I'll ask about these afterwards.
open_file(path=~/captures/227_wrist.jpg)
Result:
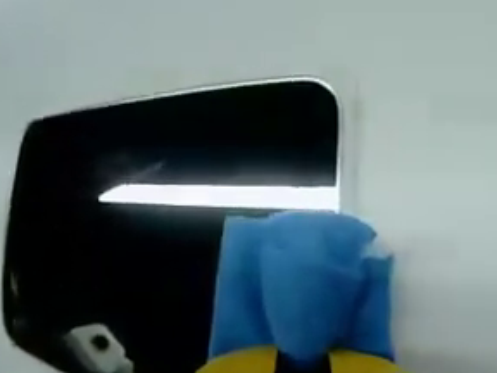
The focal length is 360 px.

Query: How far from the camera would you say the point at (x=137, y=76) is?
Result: 200 mm.
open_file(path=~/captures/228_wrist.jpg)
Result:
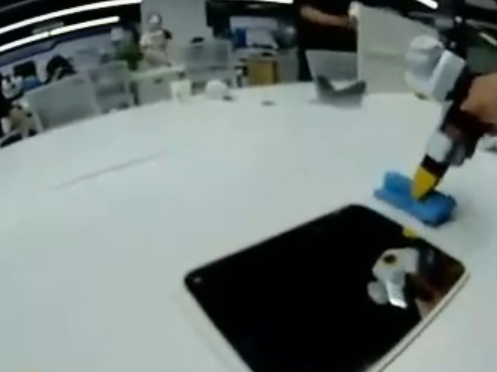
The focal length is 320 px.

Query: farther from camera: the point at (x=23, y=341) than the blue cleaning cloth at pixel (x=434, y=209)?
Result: No.
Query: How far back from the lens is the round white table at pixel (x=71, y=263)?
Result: 287 mm.
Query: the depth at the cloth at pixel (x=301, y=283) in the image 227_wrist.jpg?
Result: 99 mm.
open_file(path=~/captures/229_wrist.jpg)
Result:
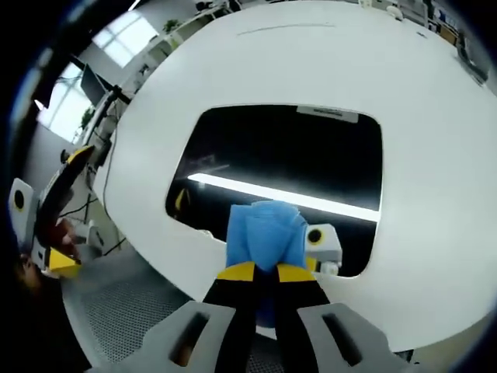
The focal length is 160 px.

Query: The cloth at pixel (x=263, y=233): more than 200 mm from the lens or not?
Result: No.
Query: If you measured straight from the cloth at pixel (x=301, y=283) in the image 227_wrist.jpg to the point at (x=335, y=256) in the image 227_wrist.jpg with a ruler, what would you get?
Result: 13 mm.
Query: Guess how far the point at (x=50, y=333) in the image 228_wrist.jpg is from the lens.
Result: 203 mm.
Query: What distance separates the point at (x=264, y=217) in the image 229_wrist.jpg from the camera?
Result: 105 mm.
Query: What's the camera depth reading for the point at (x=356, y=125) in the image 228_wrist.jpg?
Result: 733 mm.
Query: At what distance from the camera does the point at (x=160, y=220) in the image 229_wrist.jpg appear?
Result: 190 mm.
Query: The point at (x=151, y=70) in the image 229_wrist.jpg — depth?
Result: 2789 mm.
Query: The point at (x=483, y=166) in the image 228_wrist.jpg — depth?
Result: 530 mm.
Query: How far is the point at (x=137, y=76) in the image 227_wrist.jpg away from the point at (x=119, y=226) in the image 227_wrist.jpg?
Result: 87 mm.
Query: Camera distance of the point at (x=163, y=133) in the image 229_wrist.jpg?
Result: 246 mm.
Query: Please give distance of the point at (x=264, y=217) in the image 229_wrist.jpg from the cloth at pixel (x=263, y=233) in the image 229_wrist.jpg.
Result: 11 mm.
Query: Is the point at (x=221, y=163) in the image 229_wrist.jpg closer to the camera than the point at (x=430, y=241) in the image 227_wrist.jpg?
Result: No.
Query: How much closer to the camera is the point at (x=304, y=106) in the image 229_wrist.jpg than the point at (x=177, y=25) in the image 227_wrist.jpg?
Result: 37 mm.
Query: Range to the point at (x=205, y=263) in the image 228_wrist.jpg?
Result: 276 mm.
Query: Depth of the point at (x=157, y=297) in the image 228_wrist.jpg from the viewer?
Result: 245 mm.
